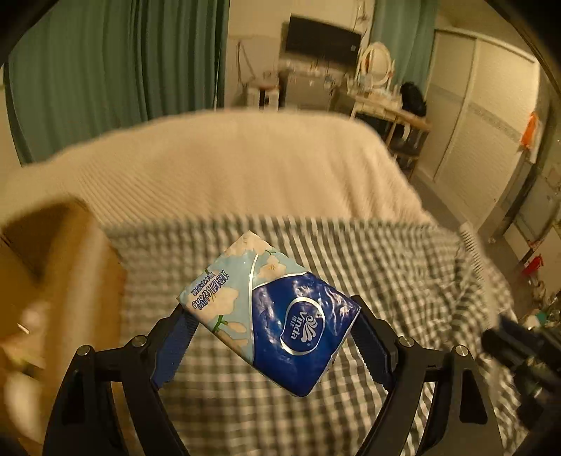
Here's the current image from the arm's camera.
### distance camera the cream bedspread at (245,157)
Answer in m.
0.38

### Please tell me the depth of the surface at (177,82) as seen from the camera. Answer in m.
1.54

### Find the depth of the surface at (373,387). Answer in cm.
19

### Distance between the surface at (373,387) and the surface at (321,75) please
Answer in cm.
199

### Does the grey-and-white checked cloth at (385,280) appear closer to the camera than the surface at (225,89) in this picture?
Yes

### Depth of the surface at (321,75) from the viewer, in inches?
55

